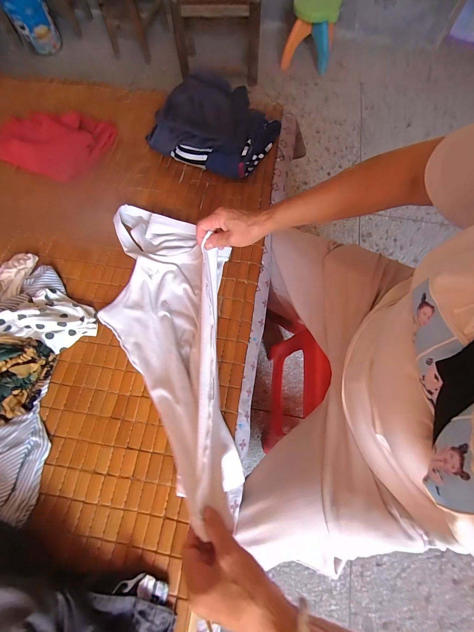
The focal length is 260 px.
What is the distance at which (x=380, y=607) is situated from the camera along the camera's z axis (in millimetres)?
697

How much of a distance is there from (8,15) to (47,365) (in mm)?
2009

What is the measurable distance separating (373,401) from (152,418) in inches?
13.62

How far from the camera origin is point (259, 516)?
1.317 ft

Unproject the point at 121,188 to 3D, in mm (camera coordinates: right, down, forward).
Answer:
(-271, -299, 615)

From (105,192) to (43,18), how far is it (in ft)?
5.38

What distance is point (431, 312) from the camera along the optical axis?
215mm

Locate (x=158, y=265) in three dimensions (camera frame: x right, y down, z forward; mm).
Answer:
(-157, -101, 522)

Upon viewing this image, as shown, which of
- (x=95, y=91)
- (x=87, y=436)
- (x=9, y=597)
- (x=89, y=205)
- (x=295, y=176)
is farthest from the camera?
(x=295, y=176)

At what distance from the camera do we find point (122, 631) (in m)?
0.33

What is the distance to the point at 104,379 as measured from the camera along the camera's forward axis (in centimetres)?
47.6

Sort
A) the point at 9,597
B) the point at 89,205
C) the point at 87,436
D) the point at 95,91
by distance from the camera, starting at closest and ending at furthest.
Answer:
the point at 9,597
the point at 87,436
the point at 89,205
the point at 95,91

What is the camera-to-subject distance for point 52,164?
2.085ft

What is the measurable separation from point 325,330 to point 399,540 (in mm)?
276

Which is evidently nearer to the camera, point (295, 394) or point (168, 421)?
point (168, 421)

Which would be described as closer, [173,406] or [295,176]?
[173,406]

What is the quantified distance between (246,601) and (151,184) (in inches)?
28.15

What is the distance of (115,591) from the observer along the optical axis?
344 mm

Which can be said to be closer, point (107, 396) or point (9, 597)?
point (9, 597)

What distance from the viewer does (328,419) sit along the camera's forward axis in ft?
1.27

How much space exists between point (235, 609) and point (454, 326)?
1.000 ft

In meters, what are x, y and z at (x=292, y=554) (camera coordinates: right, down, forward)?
(0.082, 0.353, 0.387)

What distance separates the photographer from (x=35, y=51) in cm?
147.4
